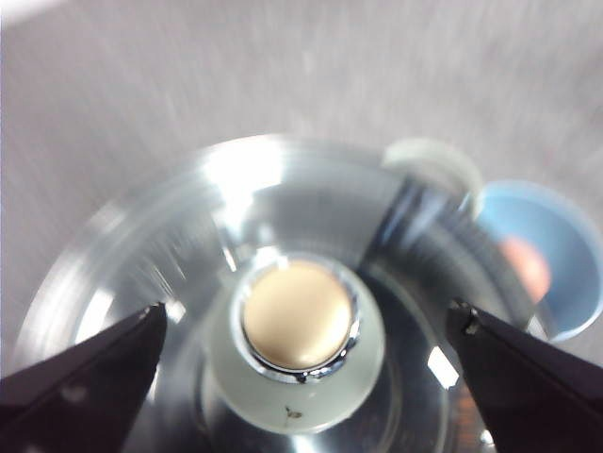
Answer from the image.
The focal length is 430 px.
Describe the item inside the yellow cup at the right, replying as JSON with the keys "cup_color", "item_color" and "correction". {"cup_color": "blue", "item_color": "orange", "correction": "The cup at the right is blue, not yellow."}
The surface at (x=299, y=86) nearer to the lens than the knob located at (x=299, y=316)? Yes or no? No.
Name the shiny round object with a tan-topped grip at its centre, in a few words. a pot lid
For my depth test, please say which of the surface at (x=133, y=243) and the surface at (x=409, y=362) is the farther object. I think the surface at (x=409, y=362).
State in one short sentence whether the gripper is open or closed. The gripper is open.
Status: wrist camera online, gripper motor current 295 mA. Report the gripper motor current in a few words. 295 mA
